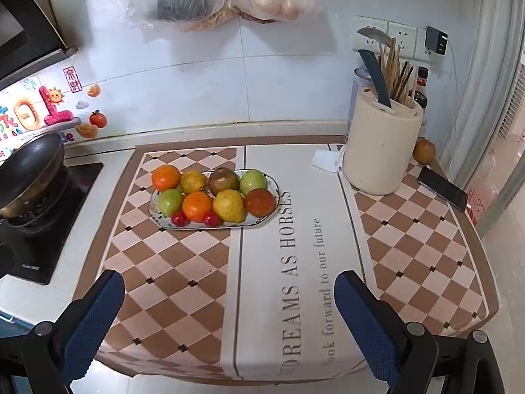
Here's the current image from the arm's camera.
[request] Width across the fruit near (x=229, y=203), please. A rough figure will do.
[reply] 6 cm
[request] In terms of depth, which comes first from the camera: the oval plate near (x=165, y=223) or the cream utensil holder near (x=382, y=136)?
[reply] the cream utensil holder
